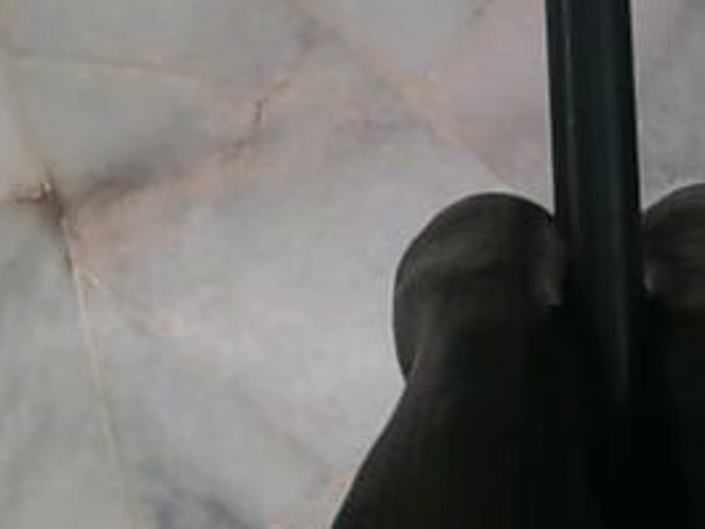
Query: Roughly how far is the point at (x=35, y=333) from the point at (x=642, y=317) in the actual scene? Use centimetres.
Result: 68.6
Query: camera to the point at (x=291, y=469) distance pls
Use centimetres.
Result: 69.4
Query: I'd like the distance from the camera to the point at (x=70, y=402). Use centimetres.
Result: 73.3
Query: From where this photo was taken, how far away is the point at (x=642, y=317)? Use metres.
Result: 0.077
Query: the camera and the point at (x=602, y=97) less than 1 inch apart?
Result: no
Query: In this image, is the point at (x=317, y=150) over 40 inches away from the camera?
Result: no
